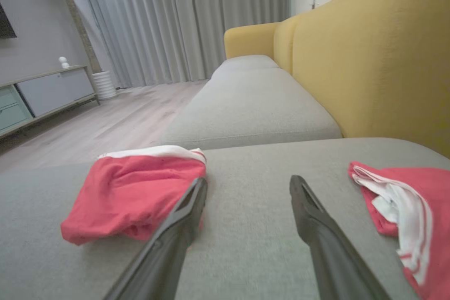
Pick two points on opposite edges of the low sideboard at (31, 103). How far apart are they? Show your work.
True size ≈ 37.9 cm
Endpoints: (22, 78), (37, 120)
Size in the image = sqrt((37 - 22)^2 + (120 - 78)^2) = 45 px
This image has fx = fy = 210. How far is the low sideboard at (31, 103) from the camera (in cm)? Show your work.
Distance = focal length * true size / size in the image = 210 * 37.9 / 45 = 176.9 cm
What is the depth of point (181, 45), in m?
3.26
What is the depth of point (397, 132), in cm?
51.0
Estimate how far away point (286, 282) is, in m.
0.18
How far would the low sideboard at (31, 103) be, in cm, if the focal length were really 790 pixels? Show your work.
Distance = focal length * true size / size in the image = 790 * 37.9 / 45 = 665.4 cm
